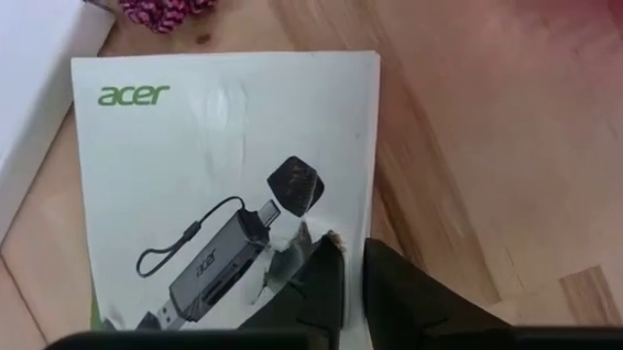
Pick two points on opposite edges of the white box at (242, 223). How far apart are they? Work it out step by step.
Actual size ≈ 8.5 cm
Opposite edges: (86, 223), (369, 223)
Apparent size = 369 − 86 = 283 px
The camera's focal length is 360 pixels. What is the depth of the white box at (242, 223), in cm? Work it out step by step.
Depth = focal length × actual size / apparent size = 360 × 8.5 / 283 = 10.8 cm
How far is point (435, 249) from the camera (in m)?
0.105
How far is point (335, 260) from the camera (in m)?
0.089
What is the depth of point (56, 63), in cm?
10.6
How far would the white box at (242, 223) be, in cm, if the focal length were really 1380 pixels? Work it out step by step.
Depth = focal length × actual size / apparent size = 1380 × 8.5 / 283 = 41.4 cm
